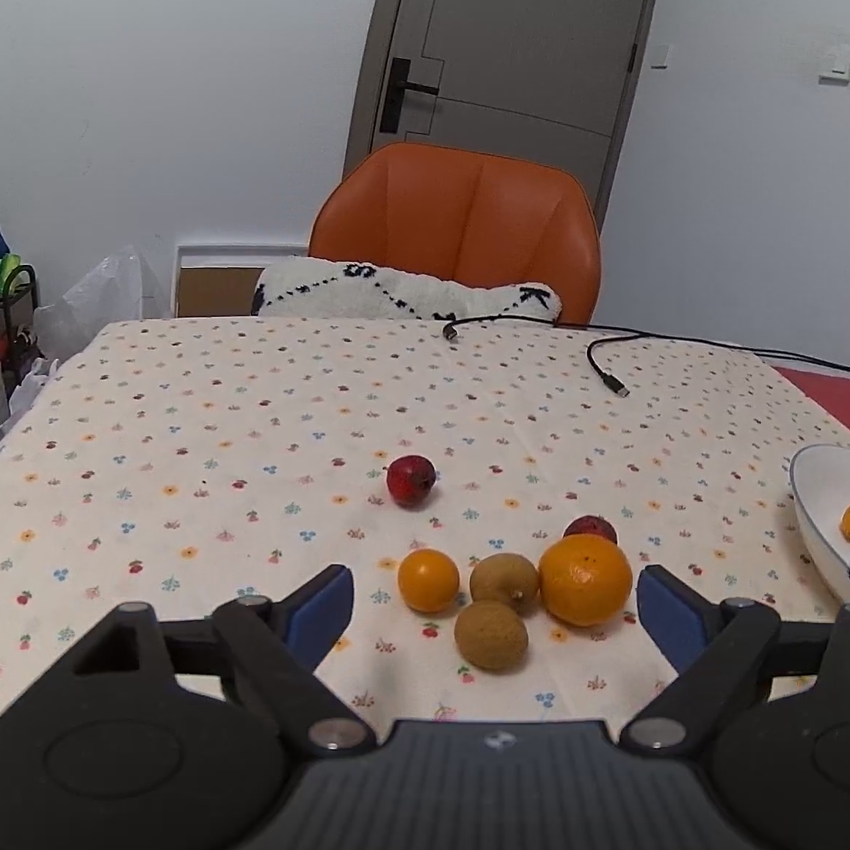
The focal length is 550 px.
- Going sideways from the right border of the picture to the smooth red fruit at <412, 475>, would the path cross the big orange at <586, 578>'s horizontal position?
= yes
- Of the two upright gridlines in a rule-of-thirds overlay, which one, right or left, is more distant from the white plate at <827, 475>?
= left
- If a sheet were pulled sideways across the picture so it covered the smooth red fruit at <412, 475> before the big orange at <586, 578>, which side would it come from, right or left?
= left
